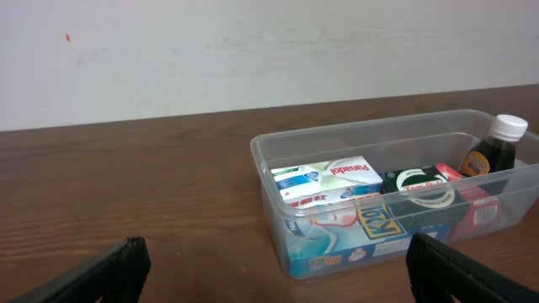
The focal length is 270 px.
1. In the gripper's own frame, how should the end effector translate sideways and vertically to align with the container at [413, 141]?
Right: 7.5 inches / down: 3.0 inches
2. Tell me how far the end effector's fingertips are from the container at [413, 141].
Roughly 13.1 inches
